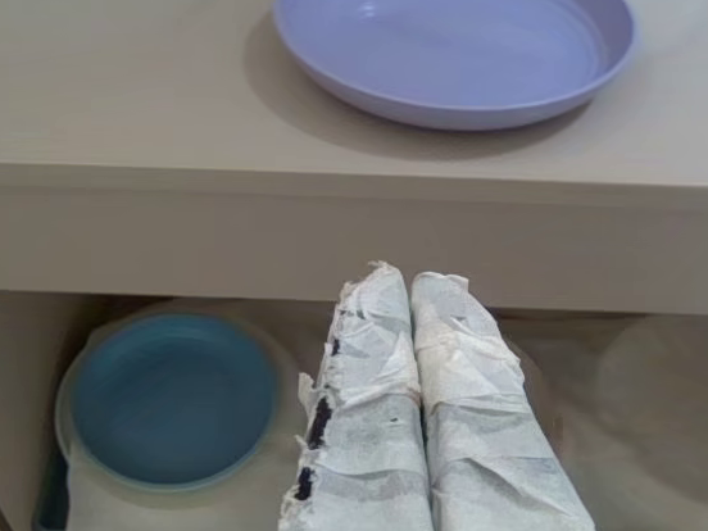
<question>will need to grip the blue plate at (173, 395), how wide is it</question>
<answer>Around 0.203 metres.</answer>
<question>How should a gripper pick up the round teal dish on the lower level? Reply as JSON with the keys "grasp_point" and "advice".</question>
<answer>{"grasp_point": "rim", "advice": "Pinch the edge gently, lift it slowly and keep it clear of the ledge above."}</answer>
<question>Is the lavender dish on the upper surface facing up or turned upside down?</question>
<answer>The lavender dish is facing up.</answer>
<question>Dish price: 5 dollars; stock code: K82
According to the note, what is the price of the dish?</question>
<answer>5 dollars</answer>
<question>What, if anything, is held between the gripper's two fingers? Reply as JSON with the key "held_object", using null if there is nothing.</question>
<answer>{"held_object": null}</answer>
